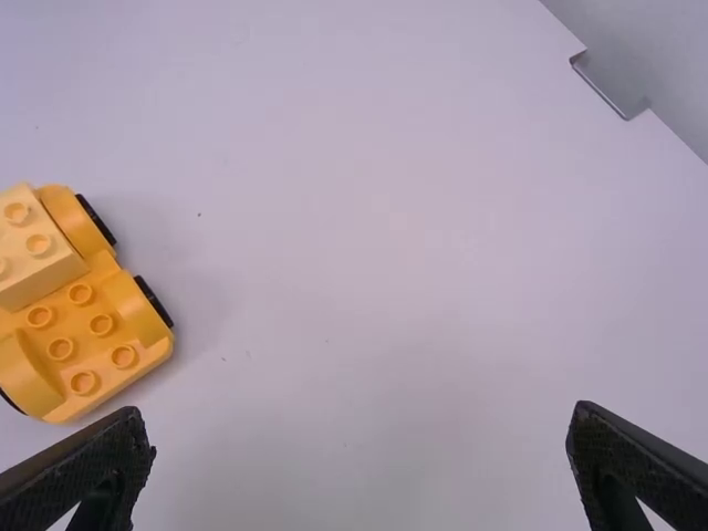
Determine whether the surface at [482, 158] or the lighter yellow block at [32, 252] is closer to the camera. the lighter yellow block at [32, 252]
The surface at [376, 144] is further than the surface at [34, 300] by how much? 9.0 centimeters
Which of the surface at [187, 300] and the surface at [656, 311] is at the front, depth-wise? the surface at [187, 300]
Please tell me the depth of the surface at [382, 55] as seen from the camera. 28.8 centimeters
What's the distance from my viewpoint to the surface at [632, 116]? 31.6 centimeters
